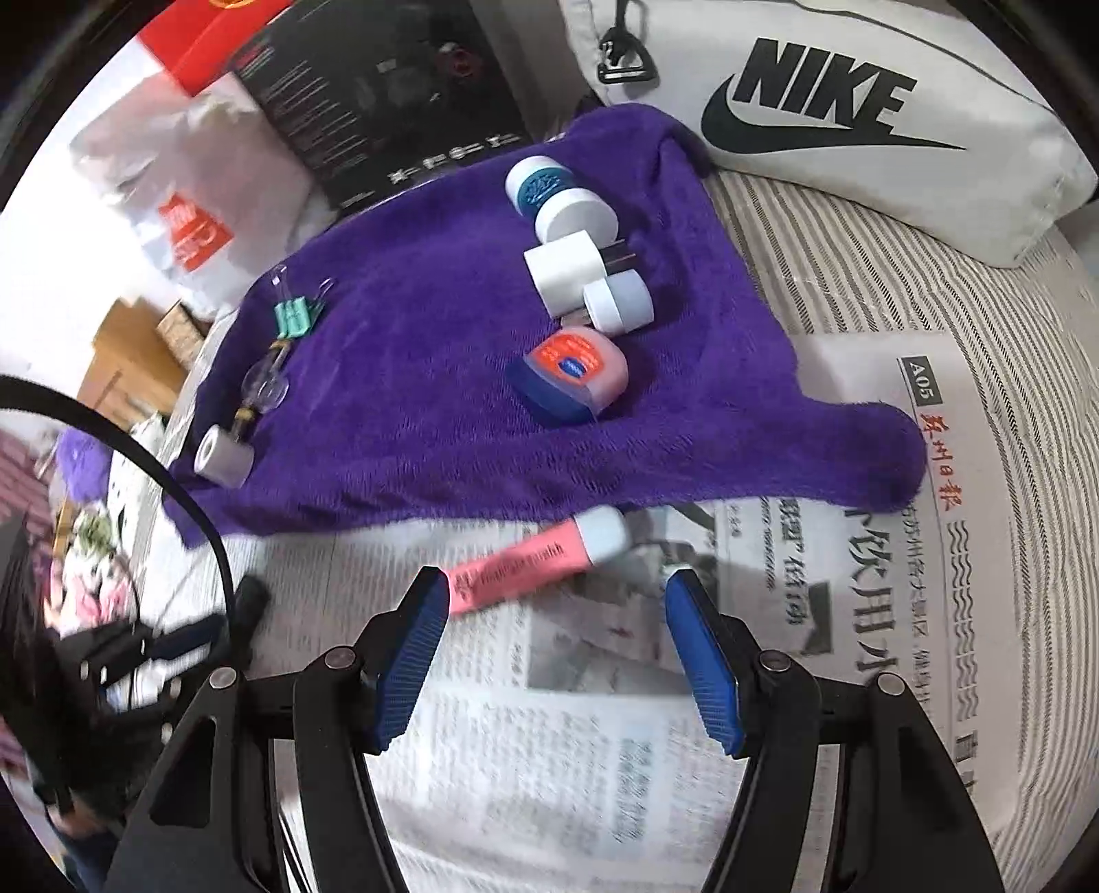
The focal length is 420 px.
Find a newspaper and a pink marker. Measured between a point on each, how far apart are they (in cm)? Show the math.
Newspaper: pixel (555, 758), depth ≈ 11.0 cm
Pink marker: pixel (585, 540), depth ≈ 12.6 cm
Difference across the image ≈ 6.9 cm
Depth difference = 12.6 - 11.0 = 1.6 cm
Straight-line distance = √(difference across the image² + depth difference²) = √(6.9² + 1.6²) = 7.1 cm
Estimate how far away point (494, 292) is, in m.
0.20
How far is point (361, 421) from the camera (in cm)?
18.9
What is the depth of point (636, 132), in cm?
17.7
